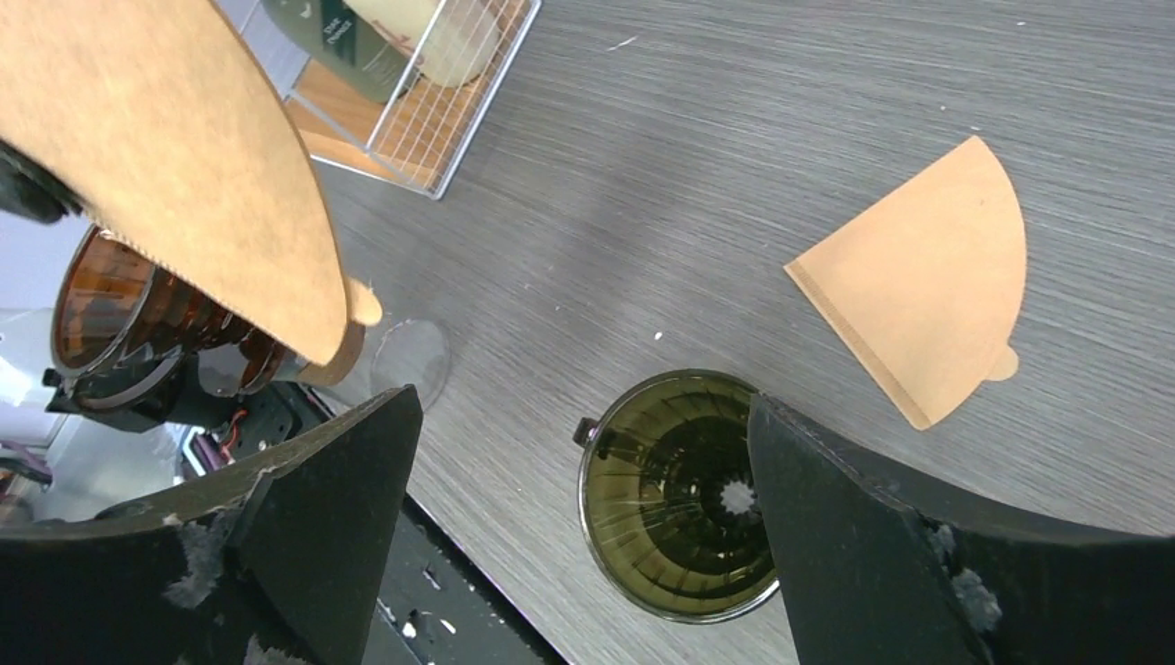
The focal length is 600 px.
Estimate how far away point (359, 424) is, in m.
0.114
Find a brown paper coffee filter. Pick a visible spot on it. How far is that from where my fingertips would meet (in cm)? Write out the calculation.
Where the fingertips would meet: at (578, 402), depth ≈ 14.9 cm
Brown paper coffee filter: at (912, 277), depth ≈ 31.3 cm
Forward = object depth - fingertip depth = 31.3 - 14.9 = 16.4 cm
Right of the fingertips ≈ 17.2 cm
Down from the fingertips ≈ -4.7 cm
Straight-line distance = sqrt(forward^2 + right^2 + down^2) = sqrt(16.4^2 + 17.2^2 + (-4.7)^2) = 24.2 cm
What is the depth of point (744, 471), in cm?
32.2
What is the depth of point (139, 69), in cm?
10.6
